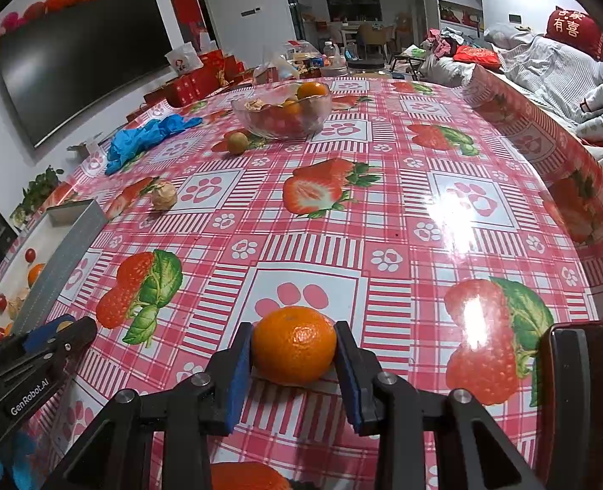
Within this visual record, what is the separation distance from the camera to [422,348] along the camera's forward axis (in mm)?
113

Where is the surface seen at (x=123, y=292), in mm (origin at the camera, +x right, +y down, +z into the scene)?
(-144, 36, 171)

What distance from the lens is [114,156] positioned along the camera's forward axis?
0.417 meters

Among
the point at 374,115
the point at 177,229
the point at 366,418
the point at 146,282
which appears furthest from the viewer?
the point at 374,115

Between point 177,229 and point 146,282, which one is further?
point 177,229

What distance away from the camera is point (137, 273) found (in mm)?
182

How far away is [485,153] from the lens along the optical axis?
23.0 cm

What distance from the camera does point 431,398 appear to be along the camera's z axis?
0.065m

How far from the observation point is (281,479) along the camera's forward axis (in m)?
0.078

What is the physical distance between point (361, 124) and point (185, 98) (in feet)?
6.501

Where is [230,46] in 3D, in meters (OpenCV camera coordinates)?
(-0.994, -2.990, 2.912)

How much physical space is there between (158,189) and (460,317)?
263 millimetres

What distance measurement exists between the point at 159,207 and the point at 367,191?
0.634ft

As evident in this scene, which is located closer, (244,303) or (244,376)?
(244,376)

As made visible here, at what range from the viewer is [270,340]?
3.83 inches

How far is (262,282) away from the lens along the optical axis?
6.18 inches

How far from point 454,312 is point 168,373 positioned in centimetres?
16.7

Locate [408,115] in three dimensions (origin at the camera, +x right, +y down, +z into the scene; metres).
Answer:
(0.151, -0.185, 0.313)

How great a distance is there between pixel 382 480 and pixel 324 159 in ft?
0.817

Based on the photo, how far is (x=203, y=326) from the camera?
5.56 inches

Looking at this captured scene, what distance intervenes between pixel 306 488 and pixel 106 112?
97.73 inches

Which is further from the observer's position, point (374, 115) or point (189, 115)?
point (189, 115)

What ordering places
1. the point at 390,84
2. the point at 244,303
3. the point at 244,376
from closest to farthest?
the point at 244,376
the point at 244,303
the point at 390,84
